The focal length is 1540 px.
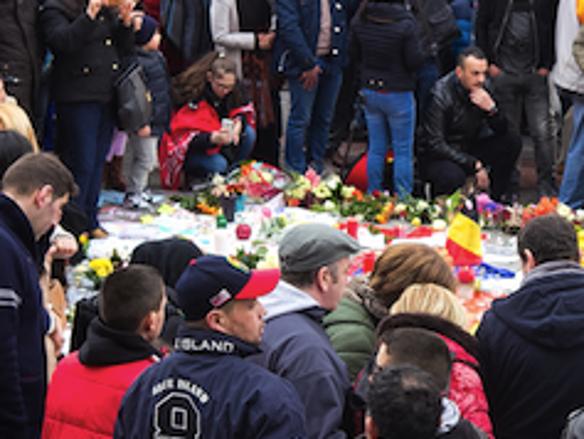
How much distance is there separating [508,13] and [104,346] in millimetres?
5867

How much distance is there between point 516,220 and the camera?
8905 millimetres

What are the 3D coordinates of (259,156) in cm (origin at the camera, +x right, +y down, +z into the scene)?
(-22, -43, 1058)

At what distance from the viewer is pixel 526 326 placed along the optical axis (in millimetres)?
4922

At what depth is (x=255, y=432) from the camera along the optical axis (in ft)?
13.7

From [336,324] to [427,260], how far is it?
0.37m

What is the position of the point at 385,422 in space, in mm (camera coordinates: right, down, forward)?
(228, 492, 3753)

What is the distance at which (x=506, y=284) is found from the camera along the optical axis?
800 cm

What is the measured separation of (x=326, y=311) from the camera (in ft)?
16.6

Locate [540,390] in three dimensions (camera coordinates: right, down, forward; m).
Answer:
(0.79, 0.55, 4.90)

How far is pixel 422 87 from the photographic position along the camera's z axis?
10491mm

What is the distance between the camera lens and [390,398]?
3753 millimetres

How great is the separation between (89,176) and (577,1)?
3.30 meters

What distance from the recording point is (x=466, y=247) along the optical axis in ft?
24.2

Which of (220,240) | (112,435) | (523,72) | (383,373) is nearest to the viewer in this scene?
(383,373)

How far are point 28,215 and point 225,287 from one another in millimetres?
1222

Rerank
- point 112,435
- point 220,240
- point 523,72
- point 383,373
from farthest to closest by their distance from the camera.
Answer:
point 523,72 > point 220,240 > point 112,435 > point 383,373

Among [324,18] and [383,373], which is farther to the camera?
[324,18]

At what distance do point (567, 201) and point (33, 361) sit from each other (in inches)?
214

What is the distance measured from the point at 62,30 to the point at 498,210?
2.70 m

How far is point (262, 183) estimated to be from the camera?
9.46 metres

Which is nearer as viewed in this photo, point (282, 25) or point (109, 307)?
point (109, 307)
